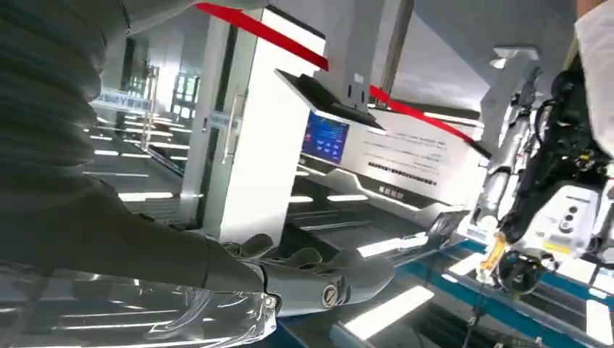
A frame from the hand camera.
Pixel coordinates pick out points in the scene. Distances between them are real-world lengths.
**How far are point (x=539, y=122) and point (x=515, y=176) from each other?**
29 cm

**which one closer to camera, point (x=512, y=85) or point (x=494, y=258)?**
point (x=494, y=258)

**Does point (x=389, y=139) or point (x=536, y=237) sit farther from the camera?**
point (x=389, y=139)

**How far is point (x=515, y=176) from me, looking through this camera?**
164 cm

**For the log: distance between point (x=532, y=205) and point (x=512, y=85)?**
180 cm

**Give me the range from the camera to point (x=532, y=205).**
152 cm

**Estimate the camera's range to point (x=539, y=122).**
156 cm

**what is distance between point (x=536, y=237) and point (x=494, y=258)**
25 cm

